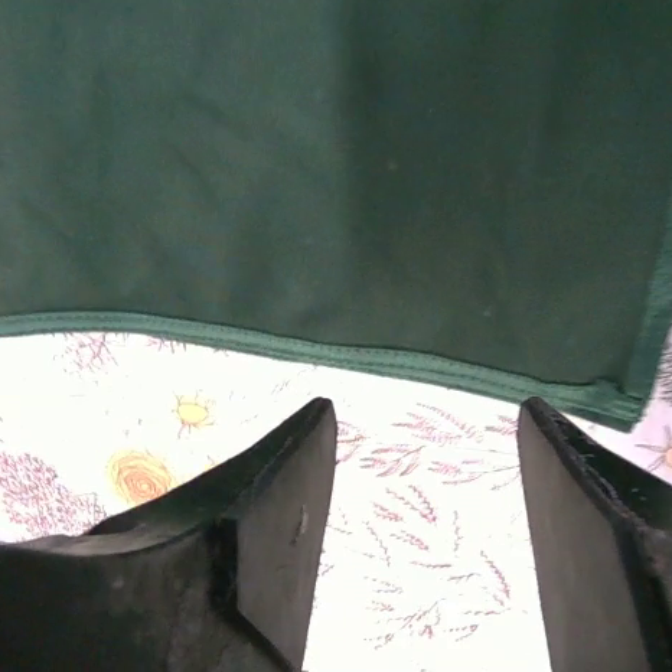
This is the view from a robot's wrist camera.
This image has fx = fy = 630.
The straight-line distance between the gripper tips and the green cloth at (x=362, y=175) is 7.5 centimetres.
